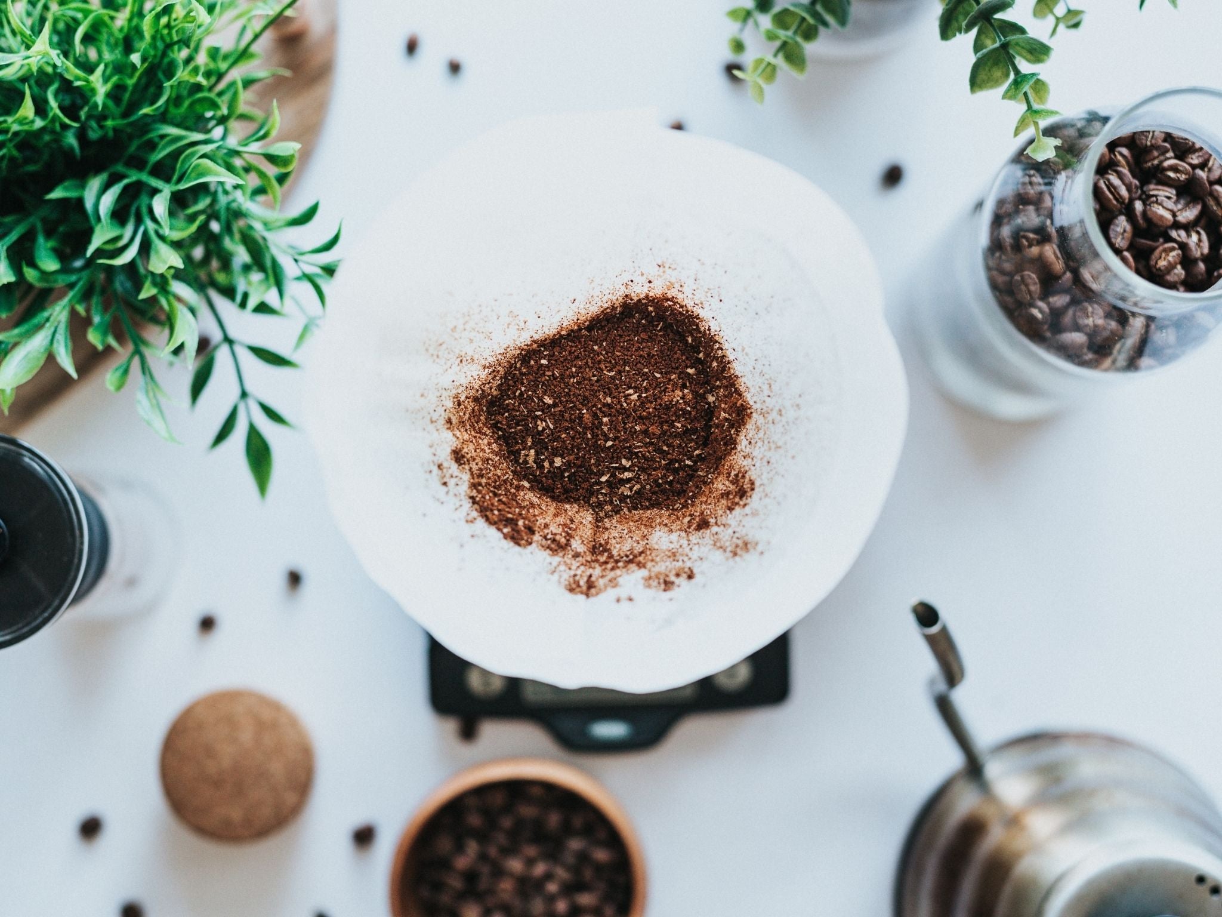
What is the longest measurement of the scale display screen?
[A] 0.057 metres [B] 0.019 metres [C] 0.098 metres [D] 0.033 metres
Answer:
A
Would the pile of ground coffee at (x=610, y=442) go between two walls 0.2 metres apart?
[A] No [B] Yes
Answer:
B
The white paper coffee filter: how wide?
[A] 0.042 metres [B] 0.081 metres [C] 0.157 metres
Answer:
C
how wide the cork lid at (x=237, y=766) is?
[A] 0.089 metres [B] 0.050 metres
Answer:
B
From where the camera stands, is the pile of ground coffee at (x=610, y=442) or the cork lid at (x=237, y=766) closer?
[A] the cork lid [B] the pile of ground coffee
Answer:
B
